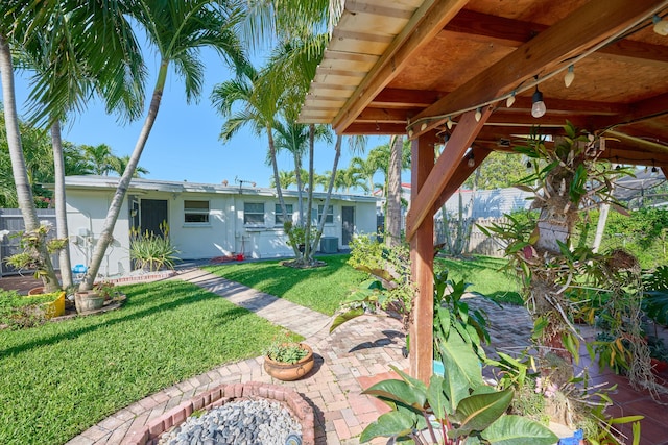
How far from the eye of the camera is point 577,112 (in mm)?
2197

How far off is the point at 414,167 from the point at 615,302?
1.82m

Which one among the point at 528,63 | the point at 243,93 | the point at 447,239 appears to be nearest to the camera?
the point at 528,63

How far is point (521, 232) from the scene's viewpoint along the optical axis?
6.98ft

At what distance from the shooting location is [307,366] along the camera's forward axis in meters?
2.96

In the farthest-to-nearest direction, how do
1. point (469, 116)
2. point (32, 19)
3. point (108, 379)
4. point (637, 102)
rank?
point (32, 19) > point (108, 379) > point (637, 102) > point (469, 116)

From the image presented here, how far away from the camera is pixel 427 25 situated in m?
1.19

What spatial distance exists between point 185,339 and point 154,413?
1.54 metres

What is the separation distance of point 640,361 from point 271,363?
341cm

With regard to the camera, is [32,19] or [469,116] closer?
[469,116]

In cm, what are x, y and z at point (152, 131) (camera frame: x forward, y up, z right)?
(549, 178, -355)

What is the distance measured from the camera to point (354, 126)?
274 centimetres

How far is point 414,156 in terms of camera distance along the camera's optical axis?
253 centimetres

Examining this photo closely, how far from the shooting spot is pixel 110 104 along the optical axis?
5.56 m

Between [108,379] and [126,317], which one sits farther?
[126,317]

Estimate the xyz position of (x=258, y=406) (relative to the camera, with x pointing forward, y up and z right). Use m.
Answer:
(2.49, -1.64, -0.67)

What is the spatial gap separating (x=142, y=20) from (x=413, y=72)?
5.54m

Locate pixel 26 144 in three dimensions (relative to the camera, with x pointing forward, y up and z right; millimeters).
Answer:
(9094, 2542, -9980)

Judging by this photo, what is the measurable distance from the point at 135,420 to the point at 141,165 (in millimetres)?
21869

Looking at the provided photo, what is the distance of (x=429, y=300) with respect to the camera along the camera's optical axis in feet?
8.20

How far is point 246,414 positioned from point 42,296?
461 centimetres

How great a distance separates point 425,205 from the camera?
2184 mm
